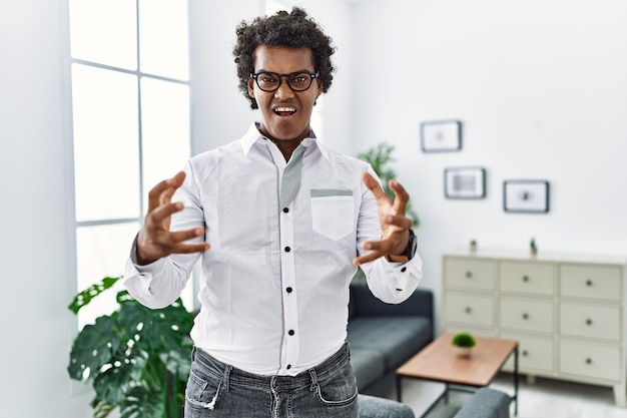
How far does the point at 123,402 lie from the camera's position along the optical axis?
243 centimetres

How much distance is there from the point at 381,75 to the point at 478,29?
34.7 inches

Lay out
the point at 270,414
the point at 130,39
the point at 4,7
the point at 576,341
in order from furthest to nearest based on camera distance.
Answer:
the point at 576,341 → the point at 130,39 → the point at 4,7 → the point at 270,414

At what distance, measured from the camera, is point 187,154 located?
10.5 ft

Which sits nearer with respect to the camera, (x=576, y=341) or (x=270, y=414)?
(x=270, y=414)

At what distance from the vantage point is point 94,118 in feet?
8.61

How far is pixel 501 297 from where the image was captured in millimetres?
4020

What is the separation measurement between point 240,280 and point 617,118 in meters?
3.68

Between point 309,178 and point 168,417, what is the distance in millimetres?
1844

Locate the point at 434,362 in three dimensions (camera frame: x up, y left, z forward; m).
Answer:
(-0.89, -0.70, 3.25)

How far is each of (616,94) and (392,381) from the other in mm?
2535

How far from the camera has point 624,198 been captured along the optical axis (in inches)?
156

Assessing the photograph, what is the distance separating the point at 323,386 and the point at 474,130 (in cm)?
363

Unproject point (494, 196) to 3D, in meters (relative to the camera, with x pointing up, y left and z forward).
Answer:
(0.09, -1.42, 4.43)

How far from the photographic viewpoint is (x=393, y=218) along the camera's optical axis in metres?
1.05

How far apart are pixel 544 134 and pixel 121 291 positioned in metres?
3.24

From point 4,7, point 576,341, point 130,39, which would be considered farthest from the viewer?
point 576,341

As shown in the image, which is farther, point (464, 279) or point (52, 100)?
point (464, 279)

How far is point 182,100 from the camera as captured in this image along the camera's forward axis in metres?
3.17

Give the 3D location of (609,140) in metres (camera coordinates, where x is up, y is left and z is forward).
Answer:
(0.48, -2.10, 4.00)

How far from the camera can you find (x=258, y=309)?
46.7 inches

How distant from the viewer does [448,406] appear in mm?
3254

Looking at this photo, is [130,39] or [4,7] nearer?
[4,7]
